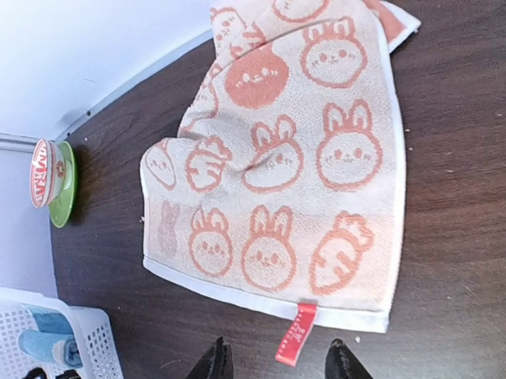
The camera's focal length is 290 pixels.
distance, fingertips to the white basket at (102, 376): 0.370 metres.
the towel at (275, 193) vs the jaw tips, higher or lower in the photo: Higher.
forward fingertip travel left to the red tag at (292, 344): 0.065 metres.
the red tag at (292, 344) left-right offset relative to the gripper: 0.011 metres to the right.
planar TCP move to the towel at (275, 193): 0.001 metres to the left, then 0.003 metres up.
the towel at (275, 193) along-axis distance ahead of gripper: 0.141 metres.
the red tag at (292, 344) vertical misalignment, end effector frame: 0.079 metres down.
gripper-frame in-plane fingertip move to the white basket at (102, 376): 0.242 metres to the left, then 0.258 metres down.
